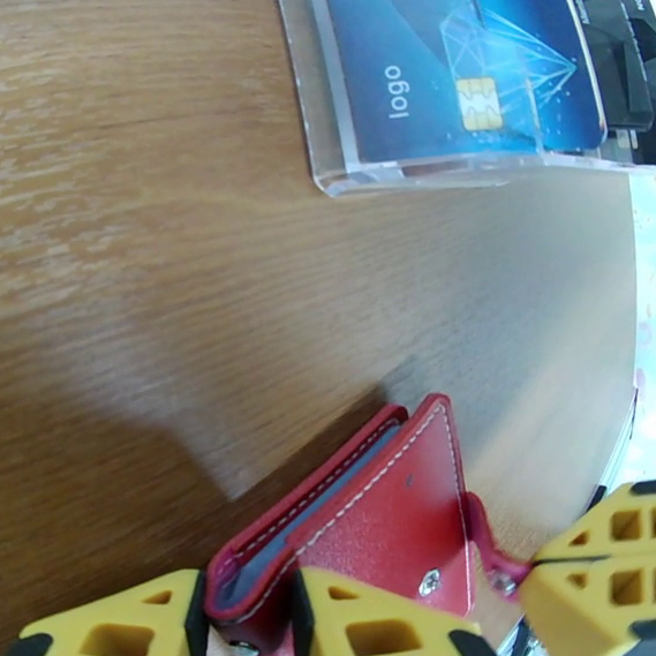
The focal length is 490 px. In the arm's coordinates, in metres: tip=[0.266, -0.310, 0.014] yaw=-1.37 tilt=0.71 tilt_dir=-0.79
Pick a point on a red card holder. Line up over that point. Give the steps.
Red card holder: pixel (378, 515)
Spot straight below the gripper: (268, 578)
Error right in the image ≈ 0.027 m
Error up in the image ≈ 0.008 m
Image right, in the arm's axes = (cos(yaw), sin(yaw)) = (cos(-1.37), sin(-1.37)) = (0.199, -0.980)
Image up, in the arm's axes = (-sin(yaw), cos(yaw)) = (0.980, 0.199)
Move = error right · image right + error up · image up = 0.027 · (0.199, -0.980) + 0.008 · (0.980, 0.199) = (0.013, -0.025) m
Target = tip + move = (0.266, -0.310) + (0.013, -0.025) = (0.279, -0.335) m
Distance to move = √(0.013² + (-0.025)²) = 0.028 m
Lined up before moving (within 0.02 m)? 0.028 ≥ 0.02, so no
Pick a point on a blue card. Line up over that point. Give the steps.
Blue card: pixel (455, 66)
Spot straight below the gripper: (268, 578)
Error right in the image ≈ 0.028 m
Error up in the image ≈ 0.102 m
Image right, in the arm's axes = (cos(yaw), sin(yaw)) = (cos(-1.37), sin(-1.37)) = (0.199, -0.980)
Image up, in the arm's axes = (-sin(yaw), cos(yaw)) = (0.980, 0.199)
Move = error right · image right + error up · image up = 0.028 · (0.199, -0.980) + 0.102 · (0.980, 0.199) = (0.106, -0.007) m
Target = tip + move = (0.266, -0.310) + (0.106, -0.007) = (0.372, -0.317) m
Distance to move = √(0.106² + (-0.007)²) = 0.106 m
Lined up before moving (within 0.02 m)? 0.106 ≥ 0.02, so no
